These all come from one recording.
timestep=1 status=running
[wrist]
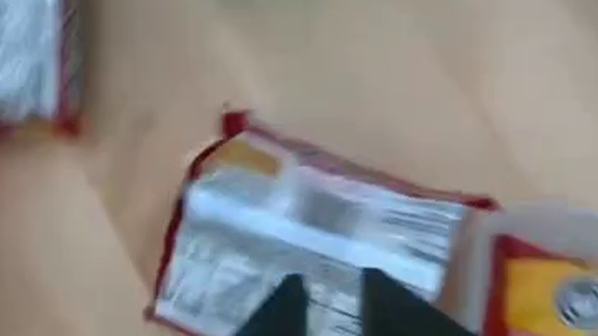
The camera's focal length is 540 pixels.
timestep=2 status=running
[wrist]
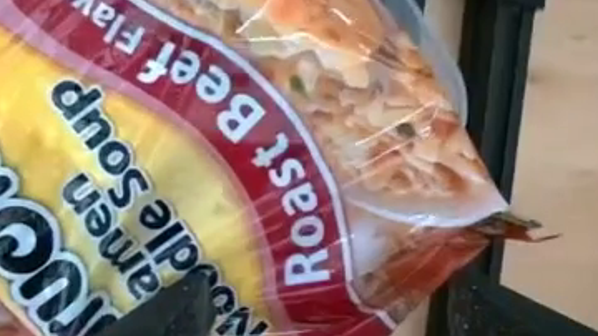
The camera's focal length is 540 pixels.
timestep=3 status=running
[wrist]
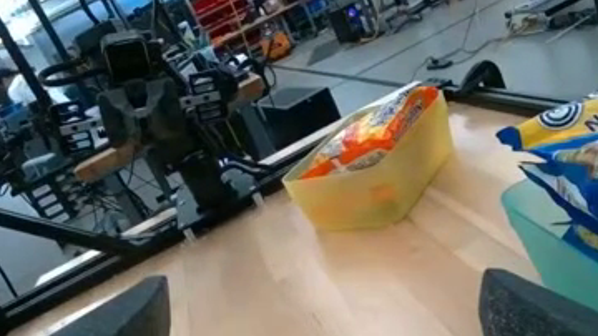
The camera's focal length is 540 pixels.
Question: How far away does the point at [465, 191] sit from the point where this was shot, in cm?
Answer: 53.5

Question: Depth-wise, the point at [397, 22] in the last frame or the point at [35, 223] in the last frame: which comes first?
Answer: point at [35, 223] in the last frame

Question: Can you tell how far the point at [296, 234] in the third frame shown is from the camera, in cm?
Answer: 63.0

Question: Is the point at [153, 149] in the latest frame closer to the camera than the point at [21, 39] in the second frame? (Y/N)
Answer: N.

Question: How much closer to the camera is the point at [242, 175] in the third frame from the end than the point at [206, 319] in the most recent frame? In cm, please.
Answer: 27.8

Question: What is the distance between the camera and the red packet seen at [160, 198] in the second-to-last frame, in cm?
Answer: 12.0

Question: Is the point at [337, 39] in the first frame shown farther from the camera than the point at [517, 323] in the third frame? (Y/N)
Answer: Y.

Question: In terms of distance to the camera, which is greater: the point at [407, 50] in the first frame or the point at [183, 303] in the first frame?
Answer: point at [407, 50] in the first frame

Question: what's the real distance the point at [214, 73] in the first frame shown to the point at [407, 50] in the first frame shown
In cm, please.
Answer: 10.3

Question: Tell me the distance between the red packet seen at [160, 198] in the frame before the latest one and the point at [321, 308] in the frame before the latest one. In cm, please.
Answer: 4.6

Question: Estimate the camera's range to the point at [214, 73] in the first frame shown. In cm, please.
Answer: 29.5

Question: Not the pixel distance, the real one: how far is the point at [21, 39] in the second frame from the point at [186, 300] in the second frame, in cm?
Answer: 7.1

